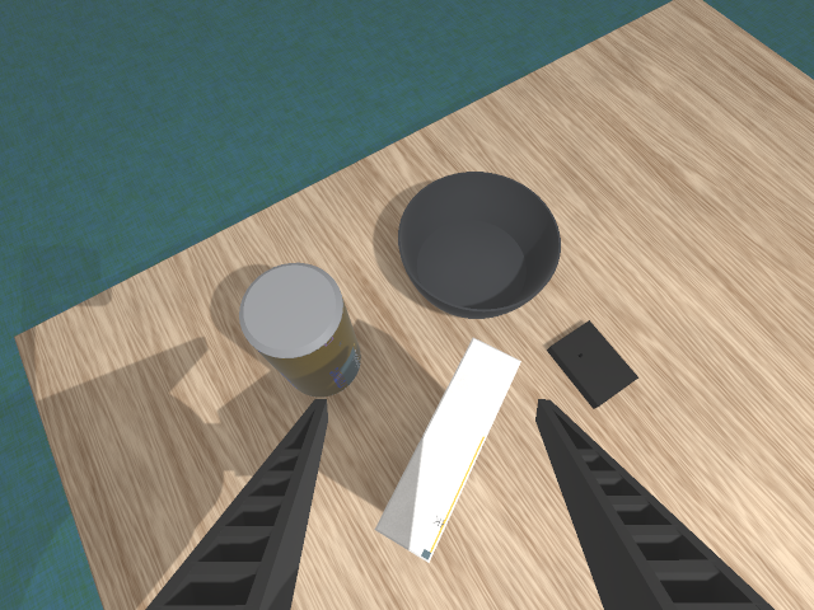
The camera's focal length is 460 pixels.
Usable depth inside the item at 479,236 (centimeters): 5.1 centimeters
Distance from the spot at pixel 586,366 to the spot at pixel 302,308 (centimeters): 24.2 centimeters
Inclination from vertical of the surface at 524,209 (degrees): 14°
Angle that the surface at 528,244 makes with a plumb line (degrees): 23°
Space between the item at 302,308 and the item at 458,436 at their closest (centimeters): 7.9 centimeters
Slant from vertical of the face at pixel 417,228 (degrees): 19°
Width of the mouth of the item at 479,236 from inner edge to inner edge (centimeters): 13.1 centimeters
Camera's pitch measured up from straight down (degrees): 23°
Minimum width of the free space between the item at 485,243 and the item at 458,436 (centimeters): 6.3 centimeters
